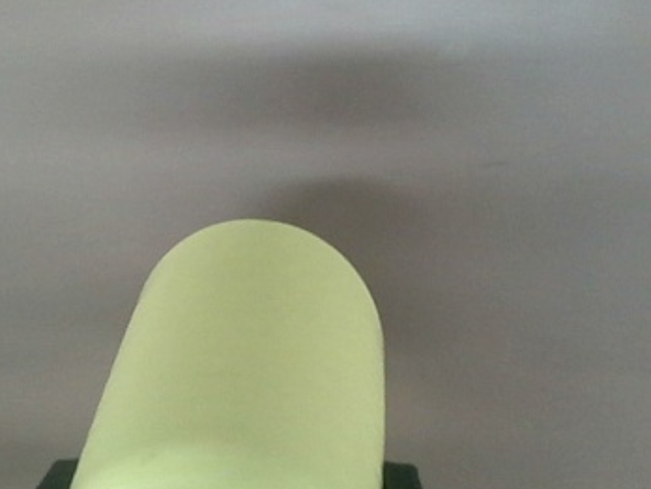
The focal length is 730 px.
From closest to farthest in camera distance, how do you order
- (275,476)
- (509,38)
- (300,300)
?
(275,476)
(300,300)
(509,38)

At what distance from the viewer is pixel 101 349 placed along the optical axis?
0.326 meters

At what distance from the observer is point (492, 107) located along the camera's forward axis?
29.0cm

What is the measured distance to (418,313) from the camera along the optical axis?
0.314 meters

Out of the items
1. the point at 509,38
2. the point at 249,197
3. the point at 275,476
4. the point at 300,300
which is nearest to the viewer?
the point at 275,476

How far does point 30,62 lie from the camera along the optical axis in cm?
29.3

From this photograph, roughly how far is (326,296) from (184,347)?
0.129 ft

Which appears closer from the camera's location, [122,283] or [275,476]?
[275,476]

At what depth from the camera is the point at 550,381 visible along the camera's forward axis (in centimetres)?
31.9

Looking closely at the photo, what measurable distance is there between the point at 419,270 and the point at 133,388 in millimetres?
189

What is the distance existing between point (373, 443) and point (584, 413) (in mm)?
213

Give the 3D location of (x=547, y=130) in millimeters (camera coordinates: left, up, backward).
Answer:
(-88, 45, -291)

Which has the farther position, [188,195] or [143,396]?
[188,195]

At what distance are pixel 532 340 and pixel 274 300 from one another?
18.6 cm

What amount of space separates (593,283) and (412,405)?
0.307ft

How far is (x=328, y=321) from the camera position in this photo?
0.526ft

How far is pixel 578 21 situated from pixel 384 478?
0.207 meters

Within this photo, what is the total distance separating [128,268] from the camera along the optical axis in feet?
1.034

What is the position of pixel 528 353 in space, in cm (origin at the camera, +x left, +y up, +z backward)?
(-8.7, -4.7, -31.6)

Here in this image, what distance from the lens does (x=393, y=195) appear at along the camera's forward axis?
0.988 ft

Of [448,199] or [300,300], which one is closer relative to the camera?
[300,300]

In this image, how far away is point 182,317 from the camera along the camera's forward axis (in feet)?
0.508

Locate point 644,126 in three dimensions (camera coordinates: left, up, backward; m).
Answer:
(-0.125, 0.046, -0.289)
